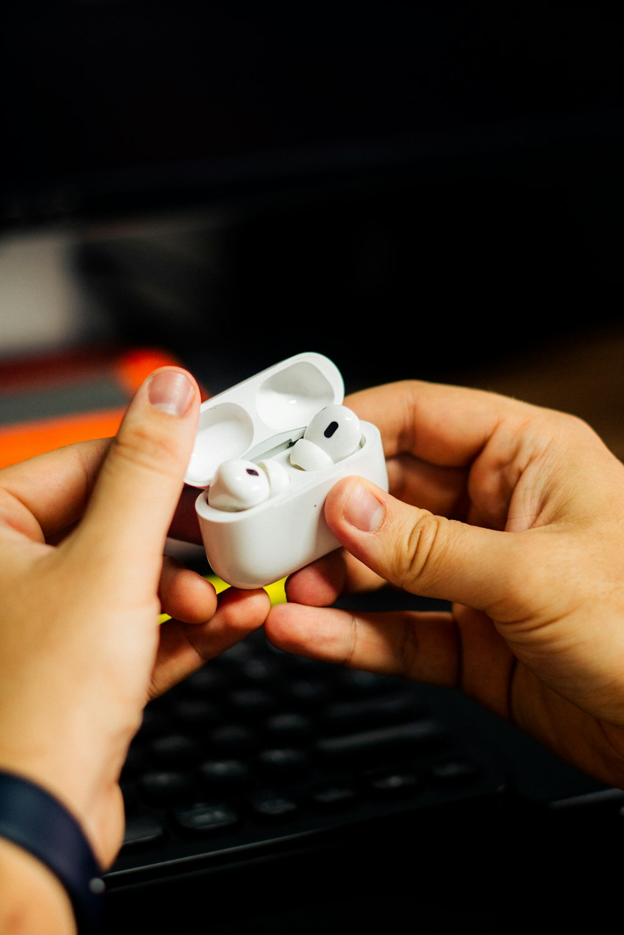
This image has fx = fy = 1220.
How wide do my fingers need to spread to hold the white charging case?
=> 58mm.
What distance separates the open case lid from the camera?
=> 370mm.
